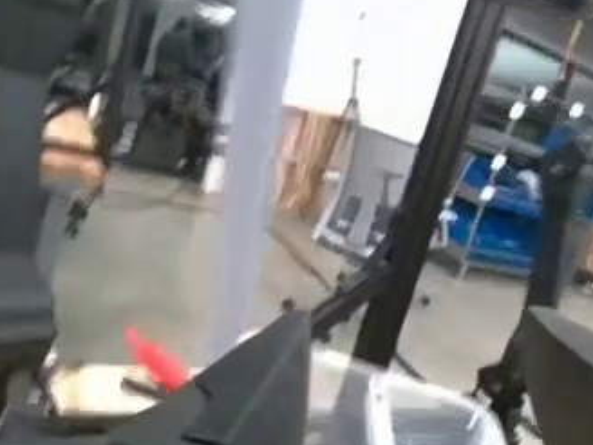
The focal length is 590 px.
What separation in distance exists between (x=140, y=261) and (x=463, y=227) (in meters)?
2.794

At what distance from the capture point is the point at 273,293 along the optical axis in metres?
3.452

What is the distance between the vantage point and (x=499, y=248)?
196.18 inches

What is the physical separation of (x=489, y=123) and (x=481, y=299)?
155.2cm

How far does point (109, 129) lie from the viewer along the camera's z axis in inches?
74.57

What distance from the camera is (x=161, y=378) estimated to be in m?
0.384

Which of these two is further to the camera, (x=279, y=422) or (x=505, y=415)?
(x=505, y=415)

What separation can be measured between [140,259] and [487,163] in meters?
2.986

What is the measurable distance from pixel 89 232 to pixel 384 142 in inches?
70.86

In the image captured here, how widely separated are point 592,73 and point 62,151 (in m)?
4.786

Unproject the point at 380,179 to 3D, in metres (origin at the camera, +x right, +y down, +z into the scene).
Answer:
(0.446, -0.221, 3.048)

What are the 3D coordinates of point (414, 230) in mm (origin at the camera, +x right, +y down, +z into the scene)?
(122, 8, 590)

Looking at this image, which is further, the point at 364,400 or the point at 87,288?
the point at 87,288

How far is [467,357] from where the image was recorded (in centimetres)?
329.4

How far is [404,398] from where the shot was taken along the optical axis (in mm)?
545

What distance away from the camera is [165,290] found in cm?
308.9

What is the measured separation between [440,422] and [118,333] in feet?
7.185

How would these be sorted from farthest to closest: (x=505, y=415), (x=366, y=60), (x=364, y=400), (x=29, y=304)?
1. (x=366, y=60)
2. (x=505, y=415)
3. (x=364, y=400)
4. (x=29, y=304)

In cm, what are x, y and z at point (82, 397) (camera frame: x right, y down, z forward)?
(-22.3, 18.5, 64.7)

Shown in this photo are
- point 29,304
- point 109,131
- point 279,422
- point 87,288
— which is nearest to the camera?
point 279,422

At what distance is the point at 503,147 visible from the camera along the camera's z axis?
4.869 m

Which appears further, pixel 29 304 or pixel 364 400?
pixel 364 400

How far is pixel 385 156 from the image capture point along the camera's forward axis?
3.041 m
